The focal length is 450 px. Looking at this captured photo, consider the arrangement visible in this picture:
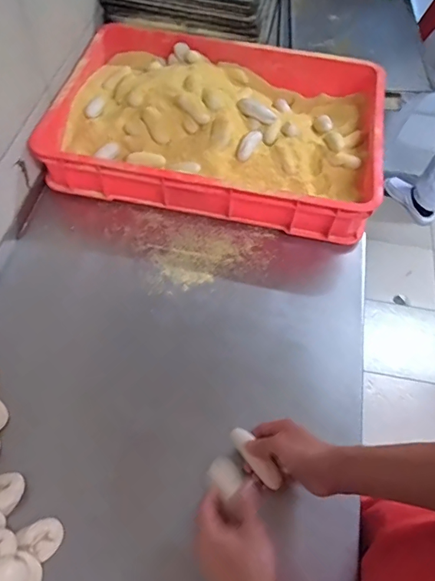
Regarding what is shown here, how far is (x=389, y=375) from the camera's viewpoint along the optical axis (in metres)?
1.571

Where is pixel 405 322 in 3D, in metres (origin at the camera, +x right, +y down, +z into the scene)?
(0.707, 0.121, 1.675)

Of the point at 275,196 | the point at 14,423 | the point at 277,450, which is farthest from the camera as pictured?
the point at 275,196

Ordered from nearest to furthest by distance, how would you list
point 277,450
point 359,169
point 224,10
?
point 277,450, point 359,169, point 224,10

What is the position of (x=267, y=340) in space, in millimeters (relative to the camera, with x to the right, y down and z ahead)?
(81, 80, 715)

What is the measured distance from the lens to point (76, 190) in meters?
0.828

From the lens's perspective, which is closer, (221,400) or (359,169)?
(221,400)

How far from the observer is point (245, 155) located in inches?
32.70

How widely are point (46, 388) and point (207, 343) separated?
24.6cm

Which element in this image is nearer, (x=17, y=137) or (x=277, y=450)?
(x=277, y=450)

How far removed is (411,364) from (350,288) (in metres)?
0.992

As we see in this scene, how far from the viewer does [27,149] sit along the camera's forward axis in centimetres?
78.0

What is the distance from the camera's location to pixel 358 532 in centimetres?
56.5

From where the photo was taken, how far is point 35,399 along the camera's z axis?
63.3cm

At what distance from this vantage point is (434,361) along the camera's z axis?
161.1 cm

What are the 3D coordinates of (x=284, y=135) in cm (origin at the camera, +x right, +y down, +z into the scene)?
(12.8, -29.5, 85.0)

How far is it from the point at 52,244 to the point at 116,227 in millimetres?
115

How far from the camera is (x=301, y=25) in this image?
4.001 ft

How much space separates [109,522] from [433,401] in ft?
4.357

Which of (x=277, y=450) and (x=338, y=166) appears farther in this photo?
(x=338, y=166)

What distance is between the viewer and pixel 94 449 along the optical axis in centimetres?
61.2

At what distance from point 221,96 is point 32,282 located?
49.3 cm

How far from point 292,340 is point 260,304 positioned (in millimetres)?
79
